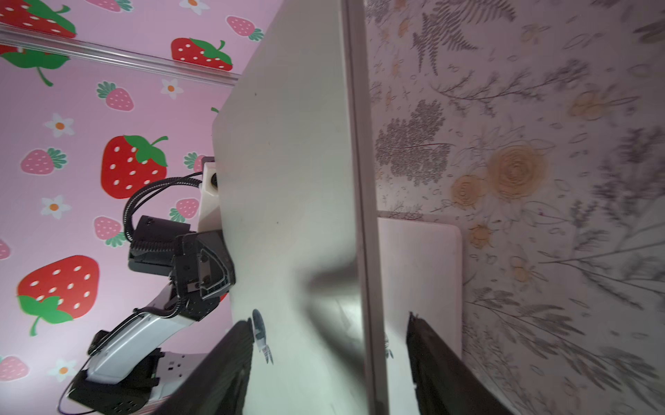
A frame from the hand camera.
(1) Let me check the distance from the spot at pixel (x=515, y=119) to the spot at pixel (x=330, y=26). Answer in centimetres. Roughly is fine. Digits only.
Solution: 18
(2) distance camera the spot at pixel (x=251, y=44)
Answer in centimetres. Roughly is fine. Digits only.
Solution: 65
(3) How much is the distance from the spot at pixel (x=251, y=44) to the spot at pixel (x=177, y=33) in centimetres? Roughly is fine. Digits only.
Solution: 19
(4) Is it more than 30 cm from the camera to the spot at pixel (x=515, y=119)? Answer yes or no.
Solution: No
(5) What is the depth value of the spot at pixel (x=536, y=356) in centimetres? Roughly is fine. Digits only.
Solution: 16
(6) how far is it the spot at pixel (x=355, y=259) to the spot at pixel (x=536, y=356)
Answer in centimetres. Roughly is fine. Digits only.
Solution: 19
(7) Tell me the distance from the viewpoint to the spot at pixel (x=314, y=317). Answer in centimetres. Roughly is fine. Digits only.
Solution: 9
